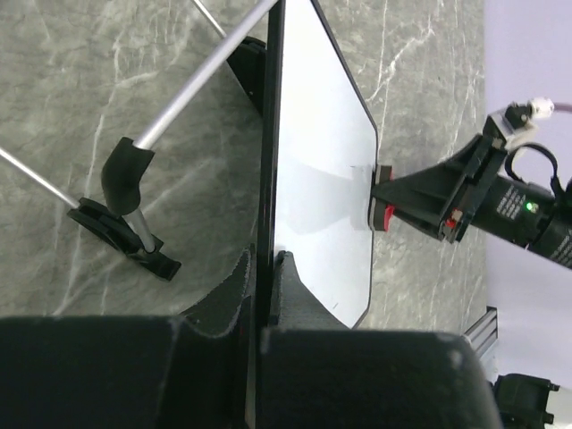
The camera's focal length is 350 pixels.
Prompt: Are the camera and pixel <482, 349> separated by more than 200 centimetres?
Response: No.

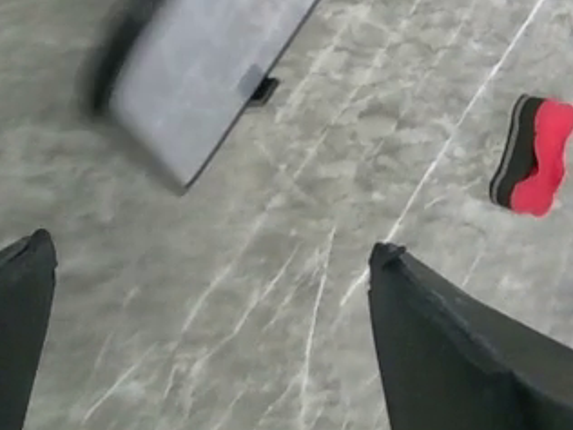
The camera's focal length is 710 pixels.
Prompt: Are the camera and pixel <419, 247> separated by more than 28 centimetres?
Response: Yes.

